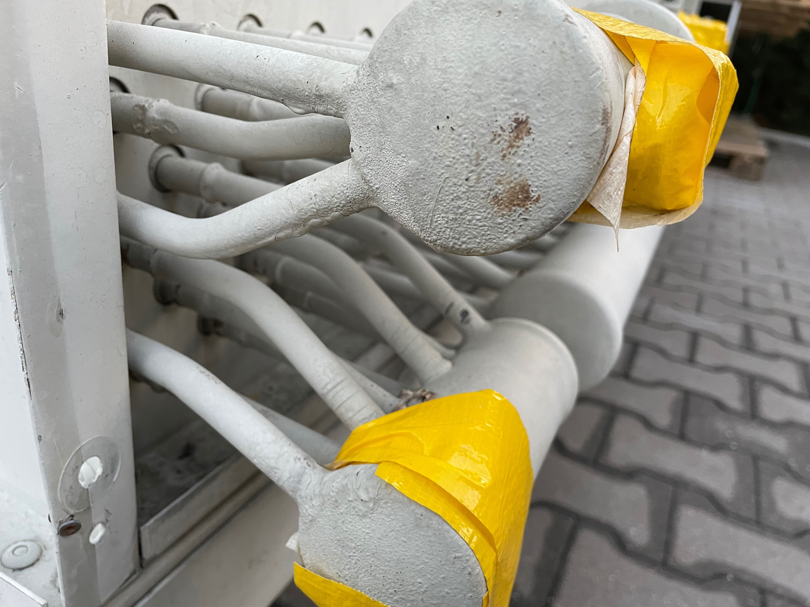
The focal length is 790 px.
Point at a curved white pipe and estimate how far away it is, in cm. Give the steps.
Position in the image: (249, 216)
Edges: (125, 235), (368, 194)
Apparent size = sqrt((368 - 125)**2 + (235 - 194)**2) = 246 px
Real size ~ 11.3 cm
Depth = focal length * real size / apparent size = 790 * 11.3 / 246 = 36.3 cm
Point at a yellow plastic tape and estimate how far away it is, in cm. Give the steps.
Position in the image: (667, 122)
Edges: (658, 224), (675, 36)
Apparent size = sqrt((675 - 658)**2 + (224 - 36)**2) = 189 px
Real size ~ 8.3 cm
Depth = focal length * real size / apparent size = 790 * 8.3 / 189 = 34.7 cm
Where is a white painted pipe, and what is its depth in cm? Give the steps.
Position in the image: (308, 251)
Edges: (157, 151), (444, 365)
Apparent size = sqrt((444 - 157)**2 + (365 - 151)**2) = 358 px
Real size ~ 22.7 cm
Depth = focal length * real size / apparent size = 790 * 22.7 / 358 = 50.1 cm
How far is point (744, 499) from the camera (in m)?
0.716
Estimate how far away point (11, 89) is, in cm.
32.9
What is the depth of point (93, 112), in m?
0.360
